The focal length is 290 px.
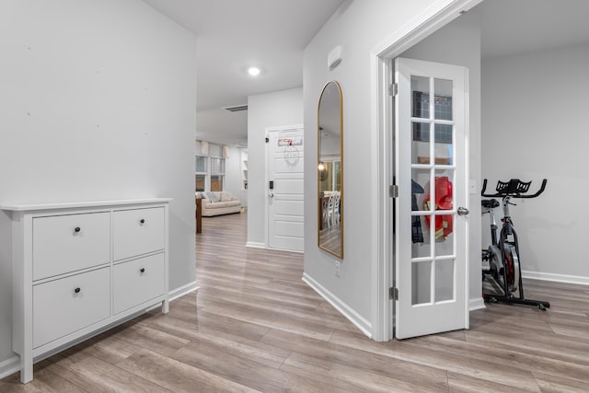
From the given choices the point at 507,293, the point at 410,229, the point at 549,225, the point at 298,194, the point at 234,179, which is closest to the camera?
the point at 410,229

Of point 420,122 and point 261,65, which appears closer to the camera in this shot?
point 420,122

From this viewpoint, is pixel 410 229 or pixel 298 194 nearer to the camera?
pixel 410 229

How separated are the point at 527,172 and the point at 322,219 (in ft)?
8.46

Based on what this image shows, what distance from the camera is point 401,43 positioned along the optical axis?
5.63 feet

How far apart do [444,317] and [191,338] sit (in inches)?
70.8

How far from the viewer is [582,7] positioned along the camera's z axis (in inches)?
99.4

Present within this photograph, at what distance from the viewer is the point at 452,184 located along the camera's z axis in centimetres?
208

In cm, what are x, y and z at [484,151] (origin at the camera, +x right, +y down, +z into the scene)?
(235, -56, 353)

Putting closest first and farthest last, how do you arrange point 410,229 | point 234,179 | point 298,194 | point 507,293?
1. point 410,229
2. point 507,293
3. point 298,194
4. point 234,179

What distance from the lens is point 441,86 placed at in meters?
2.06

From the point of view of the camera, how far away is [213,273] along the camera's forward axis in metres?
3.45

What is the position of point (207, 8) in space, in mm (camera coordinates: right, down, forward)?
(-762, -1646, 2502)

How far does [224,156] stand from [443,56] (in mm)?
10212

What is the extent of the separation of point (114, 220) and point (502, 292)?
11.6 ft

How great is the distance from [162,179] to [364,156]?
5.87 feet

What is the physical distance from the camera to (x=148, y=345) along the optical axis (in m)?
1.89

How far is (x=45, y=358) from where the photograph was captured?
1735 mm

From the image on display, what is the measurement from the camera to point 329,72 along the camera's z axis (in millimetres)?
2674

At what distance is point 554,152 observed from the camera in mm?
3258

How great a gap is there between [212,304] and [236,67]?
2973 millimetres

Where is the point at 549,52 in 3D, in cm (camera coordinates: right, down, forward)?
(291, -164, 325)
